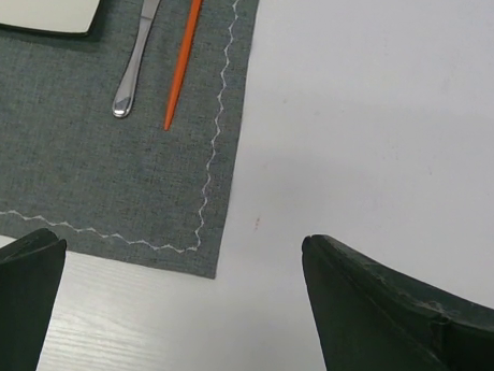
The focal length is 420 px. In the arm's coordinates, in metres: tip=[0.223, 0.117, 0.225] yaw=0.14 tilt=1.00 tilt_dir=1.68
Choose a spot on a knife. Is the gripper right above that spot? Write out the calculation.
Knife: at (143, 30)
Spot straight below the gripper: (175, 241)
Offset right in the picture ≈ -0.030 m
Offset up in the picture ≈ 0.192 m
Picture right, in the arm's axes = (cos(yaw), sin(yaw)) = (cos(0.14), sin(0.14)) = (0.990, 0.140)
Picture up, in the arm's axes = (-sin(yaw), cos(yaw)) = (-0.140, 0.990)
Move = offset right * picture right + offset up * picture up = -0.030 * (0.990, 0.140) + 0.192 * (-0.140, 0.990) = (-0.057, 0.186) m
Target = tip + move = (0.223, 0.117) + (-0.057, 0.186) = (0.166, 0.303) m
Length of the move = sqrt((-0.057)^2 + 0.186^2) = 0.195 m
Lined up (within 0.02 m)? 0.195 >= 0.02, so no
